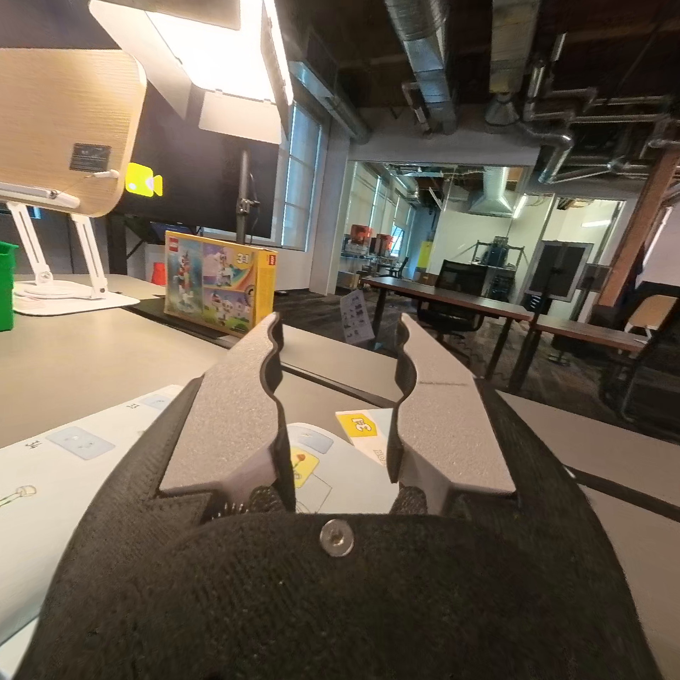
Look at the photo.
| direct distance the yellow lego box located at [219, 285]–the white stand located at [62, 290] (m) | 0.317 |
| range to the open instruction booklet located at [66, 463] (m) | 0.180 |
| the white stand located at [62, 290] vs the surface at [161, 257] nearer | white stand located at [62, 290] |
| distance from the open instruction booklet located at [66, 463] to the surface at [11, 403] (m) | 0.110 |
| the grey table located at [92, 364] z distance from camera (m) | 0.308 |
